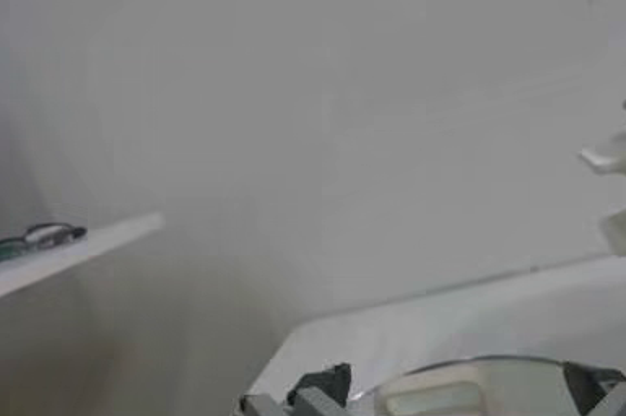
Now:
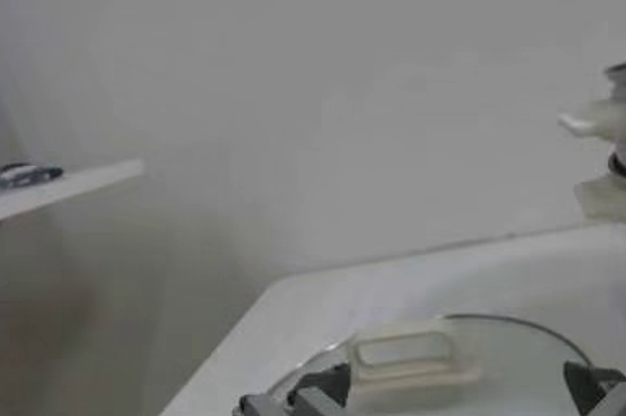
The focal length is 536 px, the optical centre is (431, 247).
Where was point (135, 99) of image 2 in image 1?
[155, 154]
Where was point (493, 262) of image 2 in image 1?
[518, 297]
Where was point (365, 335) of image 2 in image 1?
[391, 387]
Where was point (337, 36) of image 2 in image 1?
[349, 81]
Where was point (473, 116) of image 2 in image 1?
[489, 150]
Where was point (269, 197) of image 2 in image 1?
[288, 242]
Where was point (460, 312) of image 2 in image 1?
[488, 354]
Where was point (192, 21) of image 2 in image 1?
[207, 76]
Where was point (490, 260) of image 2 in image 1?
[514, 296]
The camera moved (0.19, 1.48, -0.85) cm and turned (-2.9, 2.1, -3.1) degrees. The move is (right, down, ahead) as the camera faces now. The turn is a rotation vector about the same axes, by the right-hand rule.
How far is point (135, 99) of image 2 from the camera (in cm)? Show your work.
Same point in image 1: (155, 154)
Lens distortion: small
Corrected for the turn = (155, 154) rotated by (2.9, -2.1, 3.1) degrees = (133, 108)
Parallax in y = 108 − 99 = 9 px, too small to triangulate
Depth ≈ 73.5 cm
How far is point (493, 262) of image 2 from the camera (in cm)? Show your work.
Same point in image 1: (518, 297)
Lens distortion: small
Corrected for the turn = (518, 297) rotated by (2.9, -2.1, 3.1) degrees = (496, 274)
Parallax in y = 274 − 262 = 12 px
Pixels from centre = 274 − 247 = 27 px
Depth = (focal length × move down − pixels from centre × move ahead) / parallax = (536 × 1.48 − 27 × (-0.85)) / 12 = (793.28 − (-22.95)) / 12 = 816.23 / 12 = 68.0 cm
